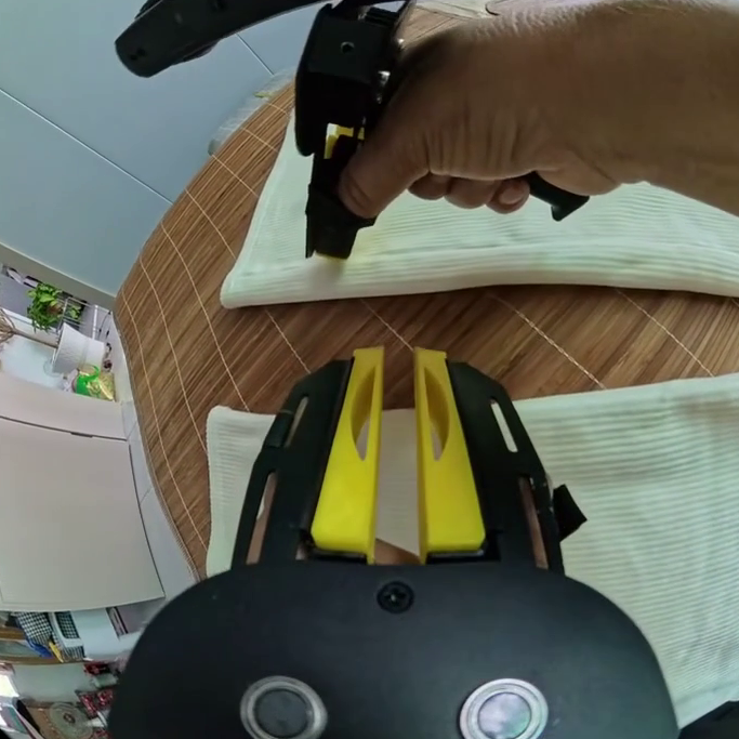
Of the spot at pixel column 532, row 403 and the spot at pixel column 239, row 430, which lies nearer to the camera? Format: JSON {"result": "spot at pixel column 532, row 403"}
How distant is the spot at pixel column 303, row 196 from the spot at pixel column 366, row 339, in mm? Format: JSON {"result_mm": 203}
Would the spot at pixel column 271, row 103 be more than 300 mm from the camera in this shot? Format: JSON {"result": true}
Please tell me the depth of the spot at pixel column 366, row 339 as seen from the camera. (Unit: mm) Format: JSON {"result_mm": 230}
Please give distance of the spot at pixel column 271, row 103 from the spot at pixel column 620, row 495. (Unit: mm) Format: JSON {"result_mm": 719}
In this image, which is closer: the spot at pixel column 620, row 495 or the spot at pixel column 272, row 590? Format: JSON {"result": "spot at pixel column 272, row 590"}
